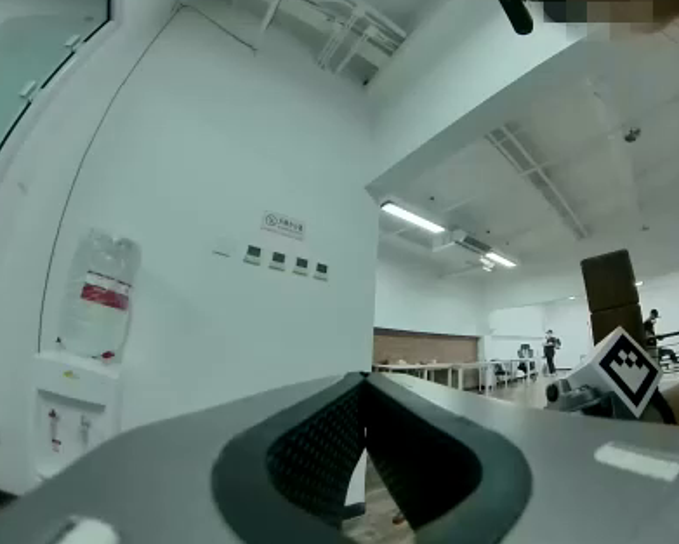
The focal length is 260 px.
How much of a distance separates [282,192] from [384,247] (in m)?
3.388

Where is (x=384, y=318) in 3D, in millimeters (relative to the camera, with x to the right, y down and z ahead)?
(753, 800, 4374)

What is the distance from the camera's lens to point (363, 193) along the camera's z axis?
69.63 inches

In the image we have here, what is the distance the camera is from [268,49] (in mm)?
1573

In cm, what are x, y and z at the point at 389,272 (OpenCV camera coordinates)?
(89.1, 0.6, 460.4)

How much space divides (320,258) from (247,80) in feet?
4.182

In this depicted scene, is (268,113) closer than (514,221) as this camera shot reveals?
Yes

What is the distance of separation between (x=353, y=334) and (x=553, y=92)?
1.674 meters

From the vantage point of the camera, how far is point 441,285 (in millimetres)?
5276

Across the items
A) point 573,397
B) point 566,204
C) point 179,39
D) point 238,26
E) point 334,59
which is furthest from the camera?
point 566,204

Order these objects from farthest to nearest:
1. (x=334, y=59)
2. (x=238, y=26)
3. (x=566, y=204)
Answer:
(x=566, y=204)
(x=334, y=59)
(x=238, y=26)

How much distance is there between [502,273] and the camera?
5535 mm

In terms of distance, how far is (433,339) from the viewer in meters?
5.013

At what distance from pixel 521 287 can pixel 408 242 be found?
2.958 m

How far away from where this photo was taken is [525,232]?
14.455 feet

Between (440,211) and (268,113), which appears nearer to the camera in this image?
(268,113)

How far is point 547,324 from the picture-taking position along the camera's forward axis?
5091 mm

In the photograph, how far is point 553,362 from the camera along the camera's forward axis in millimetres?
4710

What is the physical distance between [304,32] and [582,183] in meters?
4.262

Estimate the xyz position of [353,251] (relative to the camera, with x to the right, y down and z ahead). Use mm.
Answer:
(85, -129, 1622)

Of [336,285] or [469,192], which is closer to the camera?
[336,285]

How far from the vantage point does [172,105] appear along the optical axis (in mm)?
1175

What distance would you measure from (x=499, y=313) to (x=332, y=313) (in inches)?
232.01
